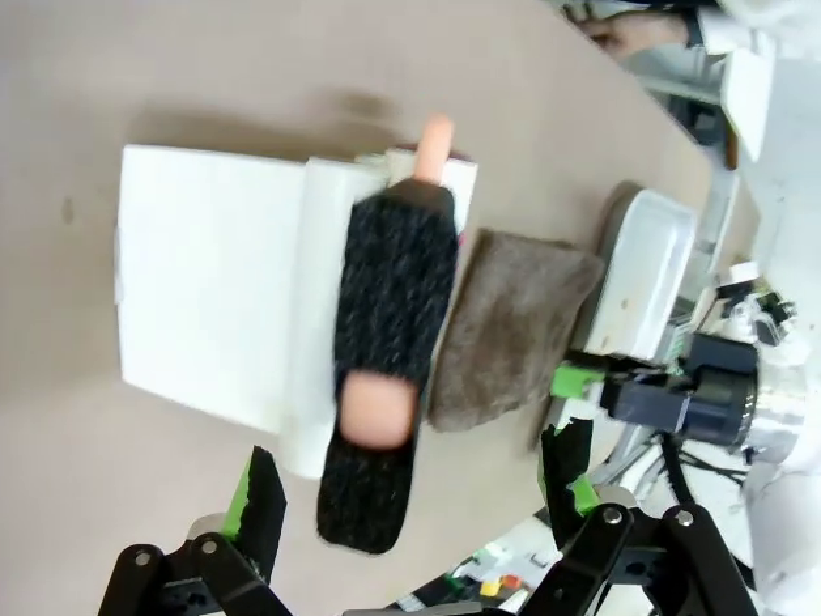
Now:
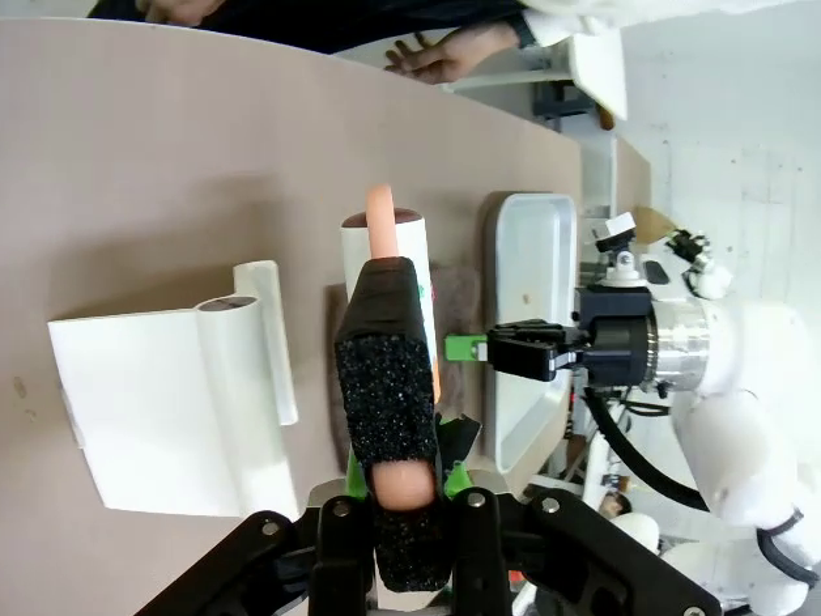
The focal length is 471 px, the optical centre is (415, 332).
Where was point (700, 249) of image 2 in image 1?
[786, 316]
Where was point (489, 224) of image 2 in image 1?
[615, 216]
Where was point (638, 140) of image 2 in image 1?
[757, 189]
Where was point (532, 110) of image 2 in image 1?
hidden
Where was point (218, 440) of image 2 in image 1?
[284, 334]
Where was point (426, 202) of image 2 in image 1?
[565, 165]
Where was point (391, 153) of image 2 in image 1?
[545, 100]
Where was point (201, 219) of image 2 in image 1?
[334, 91]
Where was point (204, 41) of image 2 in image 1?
out of view
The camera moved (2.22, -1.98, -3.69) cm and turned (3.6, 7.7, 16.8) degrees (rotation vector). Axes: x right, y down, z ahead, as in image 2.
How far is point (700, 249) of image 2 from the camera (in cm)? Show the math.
Match in image 1: (786, 316)
Lens distortion: too large to triangulate
Depth ≈ 170.1 cm
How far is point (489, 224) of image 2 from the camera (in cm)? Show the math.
Match in image 1: (615, 216)
Lens distortion: too large to triangulate
Depth ≈ 51.4 cm
